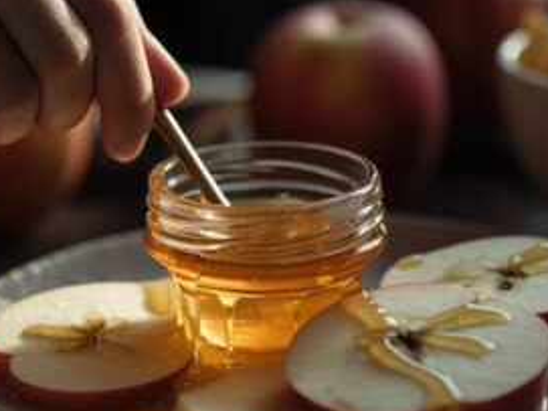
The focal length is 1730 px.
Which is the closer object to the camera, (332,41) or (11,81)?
(11,81)

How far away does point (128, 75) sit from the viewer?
75 centimetres

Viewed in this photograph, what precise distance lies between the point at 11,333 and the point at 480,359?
0.70 feet

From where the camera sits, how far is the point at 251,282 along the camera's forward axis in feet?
2.49

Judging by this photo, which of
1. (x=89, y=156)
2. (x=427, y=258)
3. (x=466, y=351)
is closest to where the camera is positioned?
(x=466, y=351)

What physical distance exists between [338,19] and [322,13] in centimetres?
1

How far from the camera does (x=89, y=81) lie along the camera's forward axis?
752 mm

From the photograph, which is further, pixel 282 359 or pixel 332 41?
pixel 332 41

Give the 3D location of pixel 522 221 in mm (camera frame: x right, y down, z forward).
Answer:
(151, 10, 1054)

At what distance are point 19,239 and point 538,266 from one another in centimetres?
36

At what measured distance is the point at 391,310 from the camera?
0.72m

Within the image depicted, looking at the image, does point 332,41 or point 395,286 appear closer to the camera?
point 395,286

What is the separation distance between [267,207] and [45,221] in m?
0.32

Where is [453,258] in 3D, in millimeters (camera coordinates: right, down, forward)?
(85, 25, 825)

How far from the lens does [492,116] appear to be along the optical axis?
1.23 meters

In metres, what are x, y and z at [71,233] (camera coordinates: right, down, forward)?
(-0.12, 0.02, 1.03)

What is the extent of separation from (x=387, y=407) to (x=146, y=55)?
9.1 inches

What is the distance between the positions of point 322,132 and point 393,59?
0.22ft

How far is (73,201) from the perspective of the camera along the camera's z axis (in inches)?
42.8

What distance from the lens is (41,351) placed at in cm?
74

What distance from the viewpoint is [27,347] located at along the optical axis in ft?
2.44

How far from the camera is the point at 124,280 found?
89 cm

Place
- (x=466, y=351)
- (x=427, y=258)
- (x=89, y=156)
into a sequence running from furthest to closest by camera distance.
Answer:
(x=89, y=156) > (x=427, y=258) > (x=466, y=351)
